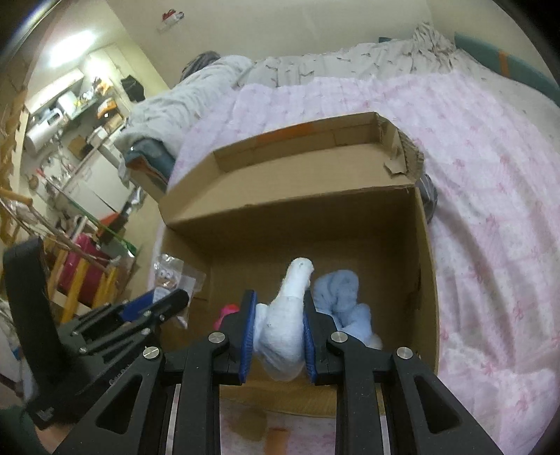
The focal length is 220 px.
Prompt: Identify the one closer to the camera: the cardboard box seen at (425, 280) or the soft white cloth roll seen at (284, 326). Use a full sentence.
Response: Looking at the cardboard box seen at (425, 280) and the soft white cloth roll seen at (284, 326), what sits nearer the lens is the soft white cloth roll.

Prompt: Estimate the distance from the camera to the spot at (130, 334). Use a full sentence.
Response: The z-distance from the camera to the spot at (130, 334) is 0.112 m.

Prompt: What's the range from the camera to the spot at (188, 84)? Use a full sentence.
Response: The spot at (188, 84) has a depth from the camera of 0.701 m.

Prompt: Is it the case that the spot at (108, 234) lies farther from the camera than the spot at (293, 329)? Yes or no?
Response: yes

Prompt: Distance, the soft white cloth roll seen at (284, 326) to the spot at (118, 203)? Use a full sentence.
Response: Measured in 3D, the distance from the soft white cloth roll seen at (284, 326) to the spot at (118, 203) is 2.799 m.

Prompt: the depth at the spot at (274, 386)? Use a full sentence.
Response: The spot at (274, 386) lies at roughly 0.190 m from the camera.

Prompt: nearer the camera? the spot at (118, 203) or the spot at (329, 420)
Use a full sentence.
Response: In this photo, of the spot at (118, 203) and the spot at (329, 420), the one closer to the camera is the spot at (329, 420).

